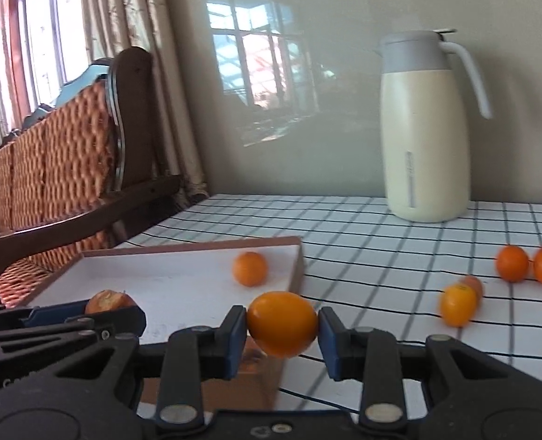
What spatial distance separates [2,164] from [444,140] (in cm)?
194.1

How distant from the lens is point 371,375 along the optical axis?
0.228ft

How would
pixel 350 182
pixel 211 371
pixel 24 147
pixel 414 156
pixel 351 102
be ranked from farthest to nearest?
pixel 24 147, pixel 350 182, pixel 351 102, pixel 414 156, pixel 211 371

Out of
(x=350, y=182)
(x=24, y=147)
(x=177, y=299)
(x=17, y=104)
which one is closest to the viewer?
(x=177, y=299)

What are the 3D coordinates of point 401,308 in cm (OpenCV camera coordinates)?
(12.3, 8.3, 30.9)

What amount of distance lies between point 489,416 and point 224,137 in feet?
2.69

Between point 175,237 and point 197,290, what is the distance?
22.6cm

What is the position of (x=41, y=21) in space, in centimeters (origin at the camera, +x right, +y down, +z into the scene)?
(-130.3, -113.0, 141.8)

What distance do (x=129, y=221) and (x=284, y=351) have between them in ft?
2.25

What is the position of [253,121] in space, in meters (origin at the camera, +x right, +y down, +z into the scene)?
(-0.039, -0.219, 0.755)

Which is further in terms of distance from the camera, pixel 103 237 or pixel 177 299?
pixel 103 237

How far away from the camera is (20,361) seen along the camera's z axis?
0.284ft

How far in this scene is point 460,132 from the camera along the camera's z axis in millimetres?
431

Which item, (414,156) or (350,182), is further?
(350,182)

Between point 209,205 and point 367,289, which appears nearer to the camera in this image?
point 367,289

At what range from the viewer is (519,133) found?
0.46 meters

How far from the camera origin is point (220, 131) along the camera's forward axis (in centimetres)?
81.6

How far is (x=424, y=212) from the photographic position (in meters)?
0.47

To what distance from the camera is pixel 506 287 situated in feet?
0.95

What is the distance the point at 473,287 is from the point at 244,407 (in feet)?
0.71

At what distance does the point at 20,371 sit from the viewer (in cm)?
8.6

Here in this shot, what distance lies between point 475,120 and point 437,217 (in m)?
0.20

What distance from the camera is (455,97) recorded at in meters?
0.42
